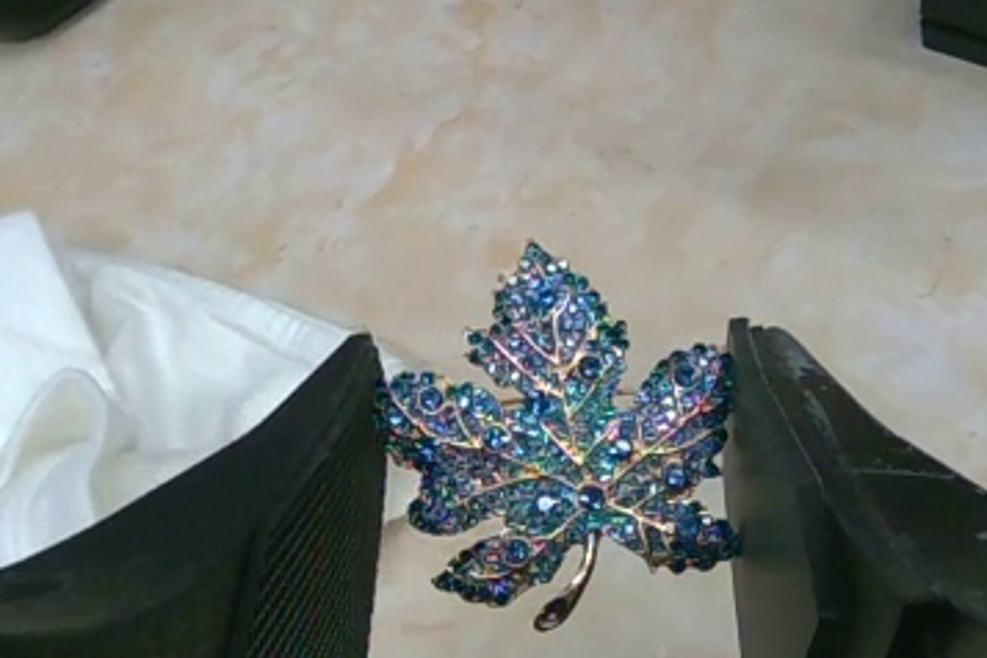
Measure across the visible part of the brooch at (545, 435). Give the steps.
Real span ≈ 3.7 cm
Edges: (418, 485), (725, 365)
Apparent span = √((725 - 418)² + (485 - 365)²) = 330 px
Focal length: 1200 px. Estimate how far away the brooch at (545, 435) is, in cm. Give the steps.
Distance from the camera = focal length · real span / apparent span = 1200 · 3.7 / 330 = 13.5 cm
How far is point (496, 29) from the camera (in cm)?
41.5
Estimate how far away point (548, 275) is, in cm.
13.8
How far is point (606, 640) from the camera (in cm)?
26.8
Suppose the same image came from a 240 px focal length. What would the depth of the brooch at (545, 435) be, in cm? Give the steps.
Distance from the camera = focal length · real span / apparent span = 240 · 3.7 / 330 = 2.7 cm
